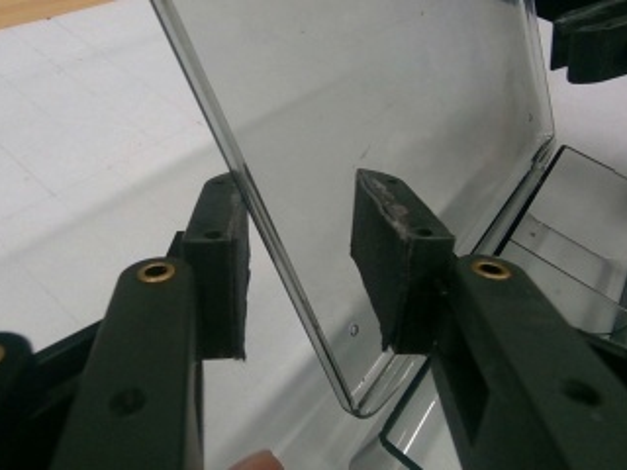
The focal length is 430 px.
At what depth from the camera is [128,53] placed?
0.277 m

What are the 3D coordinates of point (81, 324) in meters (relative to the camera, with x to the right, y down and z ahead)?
(-0.088, 0.034, 0.154)

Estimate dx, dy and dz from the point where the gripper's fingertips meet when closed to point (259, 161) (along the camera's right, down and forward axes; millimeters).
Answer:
(-10, -14, 2)

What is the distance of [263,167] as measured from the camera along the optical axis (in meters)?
0.110

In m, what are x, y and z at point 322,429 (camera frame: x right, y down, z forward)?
(0.003, 0.068, 0.149)

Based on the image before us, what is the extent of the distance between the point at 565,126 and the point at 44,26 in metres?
0.380

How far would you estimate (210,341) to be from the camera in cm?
8.4

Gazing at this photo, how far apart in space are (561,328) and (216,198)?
7.0 centimetres

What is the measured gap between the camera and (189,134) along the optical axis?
23.7cm

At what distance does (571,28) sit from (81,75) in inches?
10.92

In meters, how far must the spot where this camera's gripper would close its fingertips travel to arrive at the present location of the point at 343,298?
0.034

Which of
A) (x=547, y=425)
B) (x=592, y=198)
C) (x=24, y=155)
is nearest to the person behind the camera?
(x=547, y=425)

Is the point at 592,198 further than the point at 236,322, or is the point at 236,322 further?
the point at 592,198

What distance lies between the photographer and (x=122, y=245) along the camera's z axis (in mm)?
180

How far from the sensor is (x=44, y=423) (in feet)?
0.189

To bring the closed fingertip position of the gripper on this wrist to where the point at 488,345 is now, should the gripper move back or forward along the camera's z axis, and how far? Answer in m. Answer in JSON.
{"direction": "back", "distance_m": 0.043}

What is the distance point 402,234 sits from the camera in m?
0.085

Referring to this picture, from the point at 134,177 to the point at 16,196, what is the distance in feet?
0.174

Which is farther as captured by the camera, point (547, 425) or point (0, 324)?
point (0, 324)

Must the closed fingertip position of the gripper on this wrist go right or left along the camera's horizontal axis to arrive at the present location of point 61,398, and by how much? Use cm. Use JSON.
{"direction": "left", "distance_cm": 3.3}

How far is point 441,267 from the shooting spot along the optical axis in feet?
0.276

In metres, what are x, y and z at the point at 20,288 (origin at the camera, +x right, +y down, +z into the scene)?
(-0.115, 0.021, 0.157)

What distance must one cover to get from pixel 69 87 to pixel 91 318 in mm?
161

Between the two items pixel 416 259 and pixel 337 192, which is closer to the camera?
pixel 416 259

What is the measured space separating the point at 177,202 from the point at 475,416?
0.167m

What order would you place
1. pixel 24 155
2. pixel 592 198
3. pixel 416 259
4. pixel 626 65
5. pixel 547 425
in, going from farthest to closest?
pixel 592 198 → pixel 626 65 → pixel 24 155 → pixel 416 259 → pixel 547 425

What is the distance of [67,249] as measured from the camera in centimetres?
17.3
